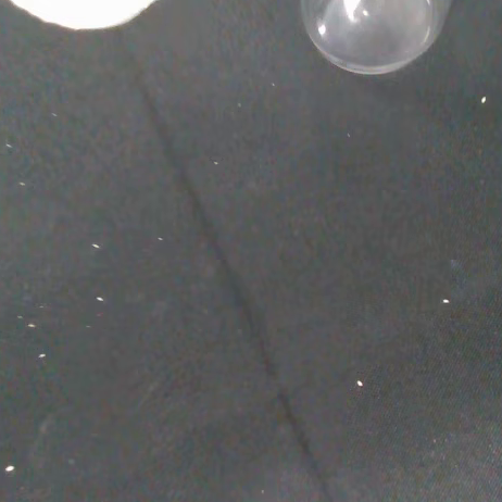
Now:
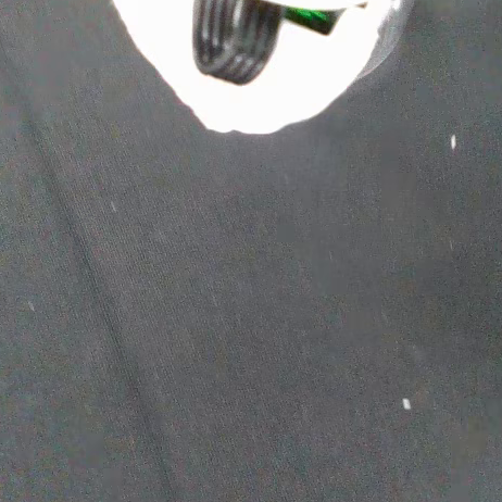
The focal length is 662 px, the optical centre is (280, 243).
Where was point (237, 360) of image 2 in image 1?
[311, 273]
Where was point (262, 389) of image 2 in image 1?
[331, 295]
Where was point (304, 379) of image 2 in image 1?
[364, 287]
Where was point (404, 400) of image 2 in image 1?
[444, 300]
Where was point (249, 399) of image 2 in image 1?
[321, 302]
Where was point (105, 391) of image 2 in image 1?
[212, 299]
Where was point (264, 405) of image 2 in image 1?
[333, 307]
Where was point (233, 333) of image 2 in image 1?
[306, 252]
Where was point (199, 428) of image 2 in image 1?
[284, 325]
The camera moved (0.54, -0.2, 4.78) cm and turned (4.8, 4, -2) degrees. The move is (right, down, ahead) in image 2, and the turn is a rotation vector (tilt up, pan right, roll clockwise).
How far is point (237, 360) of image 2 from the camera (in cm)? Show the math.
In image 1: (311, 273)
Lens distortion: small
With the camera's turn undone = (311, 273) rotated by (-4.8, -4, 2) degrees = (263, 329)
Shift in y = 329 − 360 = -31 px
Pixels from centre = 329 − 243 = 86 px
Depth = (focal length × move down − pixels from centre × move ahead) ÷ shift = (662 × (-0.2) − 86 × 4.78) ÷ (-31) = (-132.4 − 411.08) ÷ (-31) = -543.48 ÷ (-31) = 17.5 cm
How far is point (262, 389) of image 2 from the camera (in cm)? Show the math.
In image 1: (331, 295)
Lens distortion: small
With the camera's turn undone = (331, 295) rotated by (-4.8, -4, 2) degrees = (282, 352)
Shift in y = 352 − 389 = -37 px
Pixels from centre = 352 − 243 = 109 px
Depth = (focal length × move down − pixels from centre × move ahead) ÷ shift = (662 × (-0.2) − 109 × 4.78) ÷ (-37) = (-132.4 − 521.02) ÷ (-37) = -653.42 ÷ (-37) = 17.7 cm
